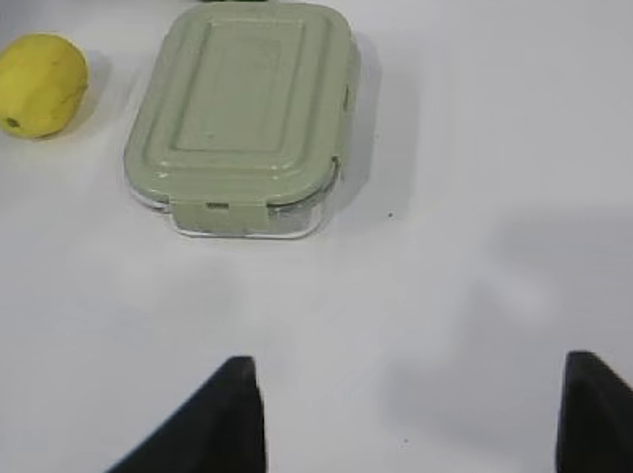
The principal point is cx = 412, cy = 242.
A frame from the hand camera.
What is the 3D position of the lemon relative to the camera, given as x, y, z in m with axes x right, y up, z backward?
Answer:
(-0.202, 0.089, -0.432)
